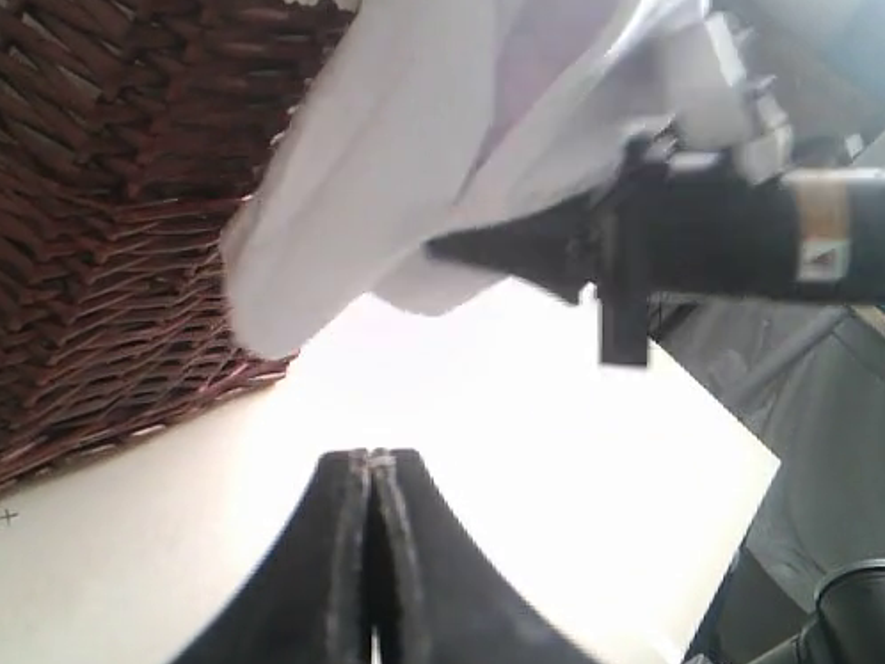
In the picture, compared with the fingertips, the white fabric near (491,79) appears higher.
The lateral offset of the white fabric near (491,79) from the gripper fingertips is 3.9 cm right.
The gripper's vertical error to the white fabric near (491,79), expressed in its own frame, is 3.5 cm up.
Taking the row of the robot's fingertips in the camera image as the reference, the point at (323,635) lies below it.
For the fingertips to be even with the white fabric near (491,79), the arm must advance 17.8 cm.
